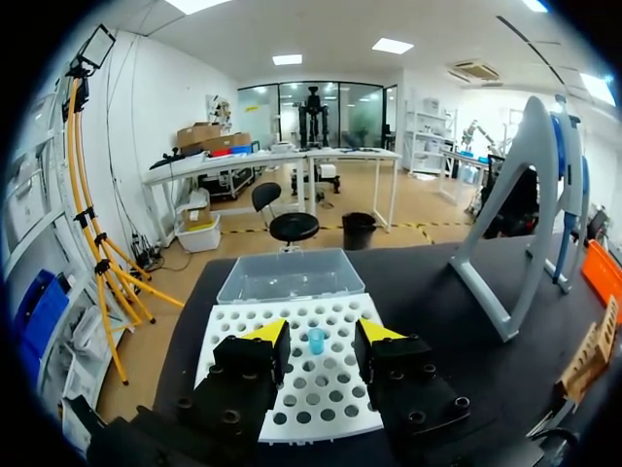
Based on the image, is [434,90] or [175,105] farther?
[434,90]

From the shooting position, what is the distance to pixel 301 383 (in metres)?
0.10

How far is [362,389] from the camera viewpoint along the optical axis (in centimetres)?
9.6

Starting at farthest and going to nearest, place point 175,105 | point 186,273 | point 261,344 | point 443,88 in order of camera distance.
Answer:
point 443,88 → point 175,105 → point 186,273 → point 261,344

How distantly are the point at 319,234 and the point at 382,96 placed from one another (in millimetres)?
5010

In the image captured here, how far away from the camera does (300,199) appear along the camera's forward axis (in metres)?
1.69

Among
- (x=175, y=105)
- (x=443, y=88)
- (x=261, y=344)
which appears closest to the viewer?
(x=261, y=344)

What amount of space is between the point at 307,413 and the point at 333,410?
0.01m

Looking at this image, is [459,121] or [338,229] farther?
[459,121]

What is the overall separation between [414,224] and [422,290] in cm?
206.1

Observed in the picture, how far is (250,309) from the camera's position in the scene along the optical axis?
0.482 feet

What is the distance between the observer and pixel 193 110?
2.38 metres

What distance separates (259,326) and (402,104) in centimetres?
505.3

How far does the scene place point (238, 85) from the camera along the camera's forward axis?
399.8 centimetres

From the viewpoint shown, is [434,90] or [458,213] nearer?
[458,213]

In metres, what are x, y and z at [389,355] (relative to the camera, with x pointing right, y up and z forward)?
(0.026, -0.043, 0.069)

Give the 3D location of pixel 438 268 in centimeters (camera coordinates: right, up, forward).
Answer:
(18.4, -3.8, 28.4)

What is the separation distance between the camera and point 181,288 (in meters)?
1.27

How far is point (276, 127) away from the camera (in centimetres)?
487.8

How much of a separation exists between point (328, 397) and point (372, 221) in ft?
5.00

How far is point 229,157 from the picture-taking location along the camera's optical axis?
1.44 meters

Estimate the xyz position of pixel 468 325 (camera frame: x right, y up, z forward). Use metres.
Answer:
(0.179, -0.099, 0.189)

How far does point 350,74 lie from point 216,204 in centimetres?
469.6
